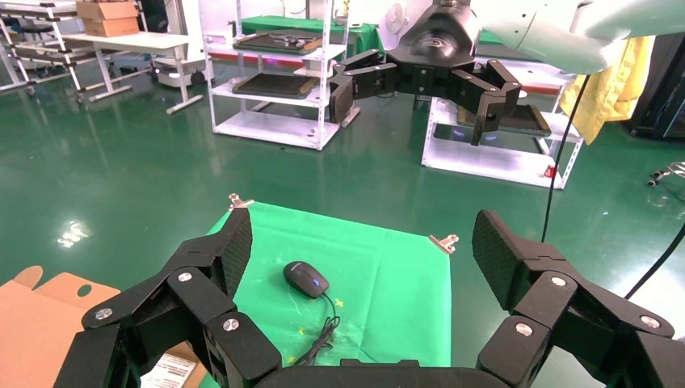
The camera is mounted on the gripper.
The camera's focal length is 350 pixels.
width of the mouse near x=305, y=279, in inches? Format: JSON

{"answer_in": 2.1}

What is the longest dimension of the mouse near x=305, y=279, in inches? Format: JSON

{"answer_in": 3.8}

